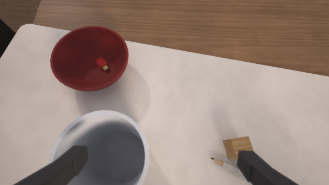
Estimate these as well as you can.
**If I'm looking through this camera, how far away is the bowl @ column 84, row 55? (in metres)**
The depth is 0.254 metres.

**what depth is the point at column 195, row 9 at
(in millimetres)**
Depth: 326 millimetres.

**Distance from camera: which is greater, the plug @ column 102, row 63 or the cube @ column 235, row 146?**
I think the plug.

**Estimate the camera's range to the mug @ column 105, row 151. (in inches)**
Its depth is about 8.3 inches.

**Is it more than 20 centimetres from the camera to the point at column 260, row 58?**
Yes.

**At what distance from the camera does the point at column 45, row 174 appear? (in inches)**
3.0 inches or so.

